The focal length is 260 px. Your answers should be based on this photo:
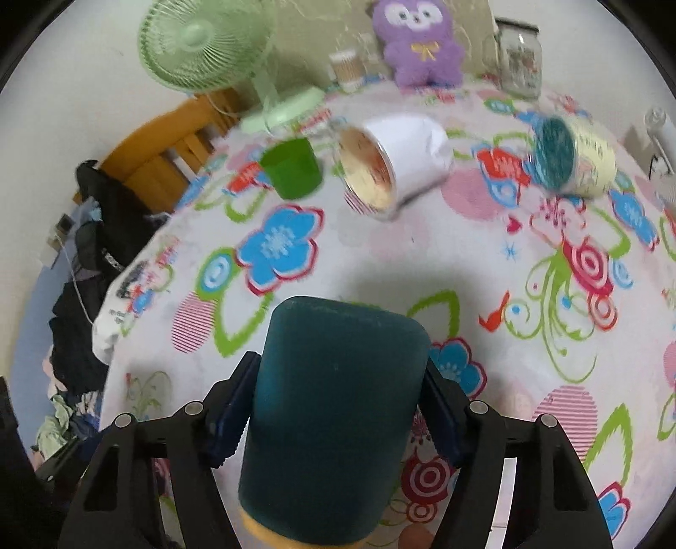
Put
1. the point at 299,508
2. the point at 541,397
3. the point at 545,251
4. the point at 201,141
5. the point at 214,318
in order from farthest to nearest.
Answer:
the point at 201,141
the point at 214,318
the point at 545,251
the point at 541,397
the point at 299,508

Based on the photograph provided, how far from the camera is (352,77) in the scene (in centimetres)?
37.1

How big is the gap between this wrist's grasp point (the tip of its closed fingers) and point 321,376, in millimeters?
48

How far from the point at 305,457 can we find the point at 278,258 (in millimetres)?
163

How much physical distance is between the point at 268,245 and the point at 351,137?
0.379 ft

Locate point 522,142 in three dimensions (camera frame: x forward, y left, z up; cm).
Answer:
(20.0, -20.8, 16.3)

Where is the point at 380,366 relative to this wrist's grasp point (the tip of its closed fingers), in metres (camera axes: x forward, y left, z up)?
(-0.046, -0.013, 0.011)

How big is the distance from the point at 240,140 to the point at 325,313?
0.432 meters

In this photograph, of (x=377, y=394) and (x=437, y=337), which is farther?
(x=437, y=337)

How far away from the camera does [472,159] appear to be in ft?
0.673

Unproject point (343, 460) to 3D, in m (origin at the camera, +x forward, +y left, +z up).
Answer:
(0.075, -0.003, -0.058)

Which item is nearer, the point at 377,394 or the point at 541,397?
the point at 377,394

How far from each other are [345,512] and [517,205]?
229 mm

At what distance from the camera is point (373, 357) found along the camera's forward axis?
8.3 cm

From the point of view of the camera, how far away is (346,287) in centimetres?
17.9

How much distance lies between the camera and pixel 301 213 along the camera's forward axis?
0.756ft

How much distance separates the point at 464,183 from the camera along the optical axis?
0.193m

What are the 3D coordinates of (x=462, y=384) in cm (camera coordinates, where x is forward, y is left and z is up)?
(12.6, -7.0, -5.4)

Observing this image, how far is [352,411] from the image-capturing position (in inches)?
3.10

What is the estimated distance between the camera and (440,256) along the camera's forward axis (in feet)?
0.552

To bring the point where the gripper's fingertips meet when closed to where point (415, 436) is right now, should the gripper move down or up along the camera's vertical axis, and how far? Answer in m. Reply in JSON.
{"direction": "down", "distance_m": 0.044}

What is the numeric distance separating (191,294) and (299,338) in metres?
0.189

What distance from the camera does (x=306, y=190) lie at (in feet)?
0.776

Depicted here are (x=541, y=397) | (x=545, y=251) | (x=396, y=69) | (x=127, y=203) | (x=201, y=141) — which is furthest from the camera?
(x=127, y=203)

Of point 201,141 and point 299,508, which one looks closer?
point 299,508

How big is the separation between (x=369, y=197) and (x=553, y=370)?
0.189m

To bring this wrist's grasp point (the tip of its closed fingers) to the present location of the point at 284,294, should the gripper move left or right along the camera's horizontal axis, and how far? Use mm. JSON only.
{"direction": "left", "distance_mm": 40}
